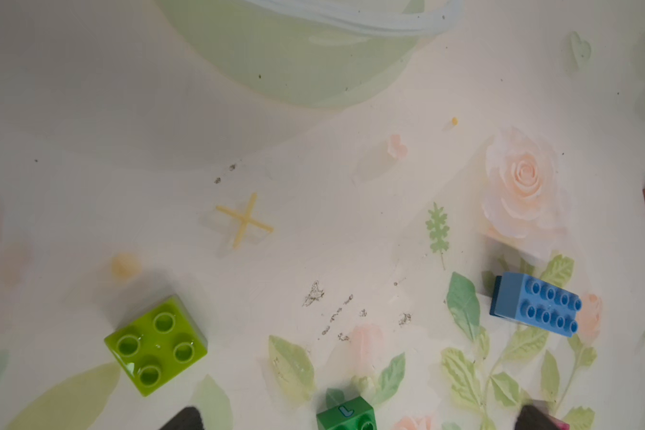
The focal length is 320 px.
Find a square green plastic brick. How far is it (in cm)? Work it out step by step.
Pixel: (159, 344)
Edge pixels: (139, 317), (177, 374)
Size in pixels = sqrt((177 - 139)^2 + (374 - 317)^2) = 69 px
Physical size ≈ 3.1 cm
Distance from the camera = focal length * physical size / size in pixels = 320 * 3.1 / 69 = 14.4 cm
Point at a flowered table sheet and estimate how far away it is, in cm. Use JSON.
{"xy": [86, 138], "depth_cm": 16.1}
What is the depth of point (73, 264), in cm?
15.7
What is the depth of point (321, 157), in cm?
21.3
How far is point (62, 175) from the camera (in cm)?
15.7
